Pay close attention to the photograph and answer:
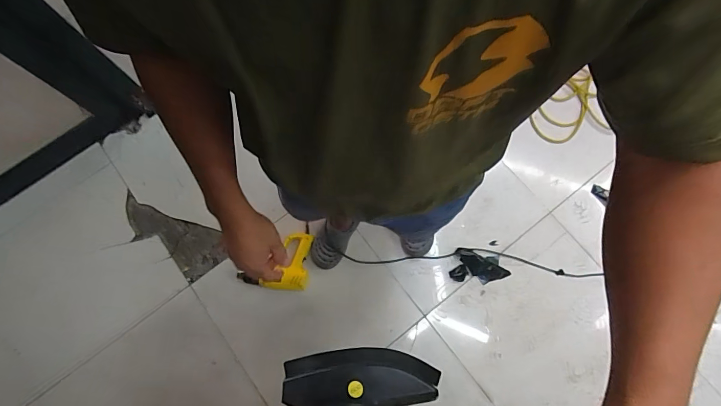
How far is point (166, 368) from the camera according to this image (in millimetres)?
1294

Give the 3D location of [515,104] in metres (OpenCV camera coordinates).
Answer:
(0.131, -0.084, 0.320)

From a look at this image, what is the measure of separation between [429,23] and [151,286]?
1428mm

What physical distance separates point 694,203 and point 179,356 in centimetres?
142.5

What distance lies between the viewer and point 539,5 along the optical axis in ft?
0.70

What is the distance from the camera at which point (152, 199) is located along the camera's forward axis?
4.869 ft

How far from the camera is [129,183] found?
148.1cm

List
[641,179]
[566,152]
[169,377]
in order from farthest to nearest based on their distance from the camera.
[566,152] → [169,377] → [641,179]

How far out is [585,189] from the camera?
4.684ft

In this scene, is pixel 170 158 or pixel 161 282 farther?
pixel 170 158

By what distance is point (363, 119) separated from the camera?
0.33 metres

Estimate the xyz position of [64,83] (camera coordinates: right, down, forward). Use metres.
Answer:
(-1.080, -0.437, 1.375)

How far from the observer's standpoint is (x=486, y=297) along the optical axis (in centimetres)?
135.4

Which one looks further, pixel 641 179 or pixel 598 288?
pixel 598 288

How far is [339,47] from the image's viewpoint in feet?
0.86

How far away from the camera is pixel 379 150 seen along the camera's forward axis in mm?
369

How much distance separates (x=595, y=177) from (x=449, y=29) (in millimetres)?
1439

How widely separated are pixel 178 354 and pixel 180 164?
2.398 ft

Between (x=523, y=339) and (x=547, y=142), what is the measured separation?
74.7cm

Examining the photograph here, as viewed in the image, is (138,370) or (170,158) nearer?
(138,370)

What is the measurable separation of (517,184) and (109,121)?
1.61m

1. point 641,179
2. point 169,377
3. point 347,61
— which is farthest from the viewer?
point 169,377

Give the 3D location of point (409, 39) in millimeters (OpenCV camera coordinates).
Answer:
(32, -107, 246)
